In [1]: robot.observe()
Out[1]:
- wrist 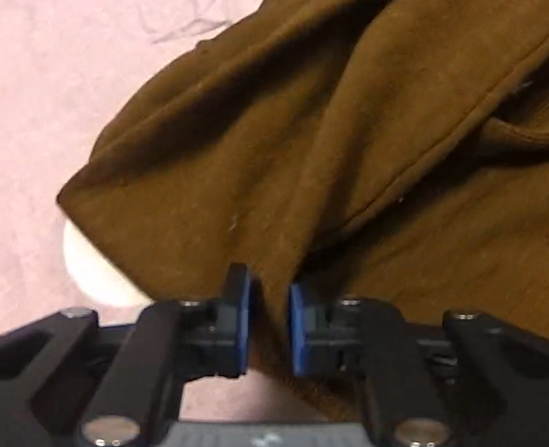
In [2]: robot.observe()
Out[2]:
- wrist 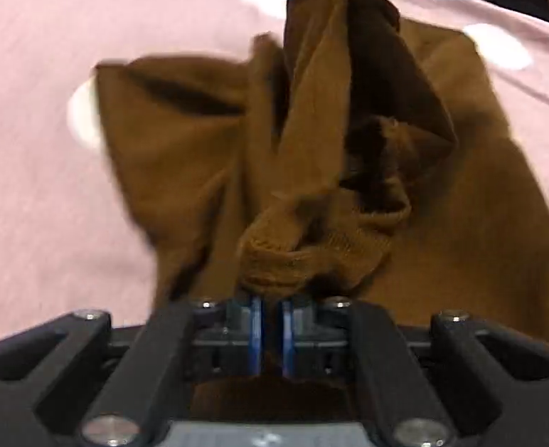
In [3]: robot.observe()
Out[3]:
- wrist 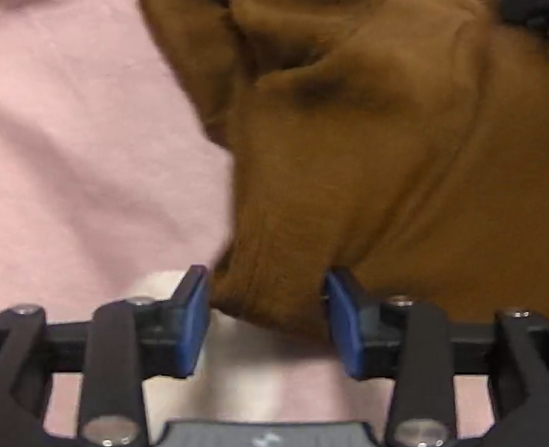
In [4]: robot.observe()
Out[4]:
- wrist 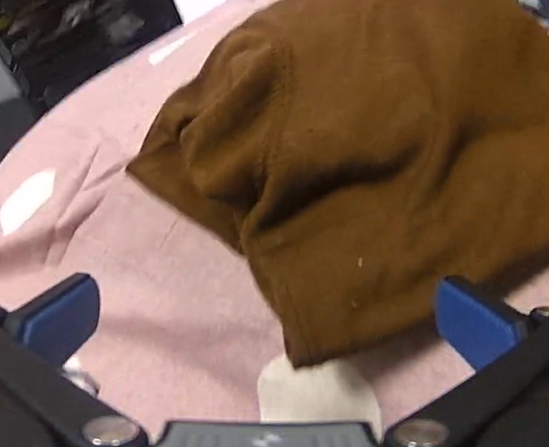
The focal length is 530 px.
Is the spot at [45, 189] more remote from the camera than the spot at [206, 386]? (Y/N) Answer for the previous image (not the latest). Y
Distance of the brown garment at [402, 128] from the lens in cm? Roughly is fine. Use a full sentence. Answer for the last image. The brown garment at [402, 128] has a depth from the camera of 28 cm.
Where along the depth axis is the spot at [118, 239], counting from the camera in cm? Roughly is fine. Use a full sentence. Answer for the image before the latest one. In camera coordinates, the spot at [118, 239] has a depth of 19 cm.
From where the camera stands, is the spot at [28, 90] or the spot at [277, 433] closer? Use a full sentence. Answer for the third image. For the spot at [28, 90] versus the spot at [277, 433], closer to the camera is the spot at [277, 433].
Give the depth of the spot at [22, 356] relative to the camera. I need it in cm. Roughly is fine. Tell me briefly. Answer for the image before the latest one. The spot at [22, 356] sits 8 cm from the camera.
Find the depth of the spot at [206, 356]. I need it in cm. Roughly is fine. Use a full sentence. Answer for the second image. The camera sees the spot at [206, 356] at a depth of 10 cm.
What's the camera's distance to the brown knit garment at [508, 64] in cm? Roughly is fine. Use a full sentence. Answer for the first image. Seen from the camera, the brown knit garment at [508, 64] lies at a depth of 14 cm.
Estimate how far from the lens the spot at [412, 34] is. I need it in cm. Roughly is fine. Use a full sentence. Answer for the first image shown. Relative to the camera, the spot at [412, 34] sits at a depth of 15 cm.
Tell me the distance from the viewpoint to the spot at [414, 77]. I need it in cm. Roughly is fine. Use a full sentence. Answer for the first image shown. The range from the camera to the spot at [414, 77] is 15 cm.
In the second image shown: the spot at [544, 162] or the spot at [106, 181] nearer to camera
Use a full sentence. In the depth comparison of the spot at [544, 162] and the spot at [106, 181], the closer one is the spot at [106, 181].
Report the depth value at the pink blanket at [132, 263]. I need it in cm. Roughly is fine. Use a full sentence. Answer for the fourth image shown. Along the camera's viewing axis, the pink blanket at [132, 263] is 34 cm out.
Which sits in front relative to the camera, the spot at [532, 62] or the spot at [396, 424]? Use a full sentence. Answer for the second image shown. Comparing how far the spot at [532, 62] and the spot at [396, 424] are from the camera, the nearer is the spot at [396, 424].
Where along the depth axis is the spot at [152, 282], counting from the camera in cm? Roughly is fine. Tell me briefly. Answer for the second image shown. The camera depth at the spot at [152, 282] is 23 cm.
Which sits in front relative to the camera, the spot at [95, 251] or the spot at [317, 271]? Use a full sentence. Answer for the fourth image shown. Between the spot at [95, 251] and the spot at [317, 271], the one more in the foreground is the spot at [317, 271].
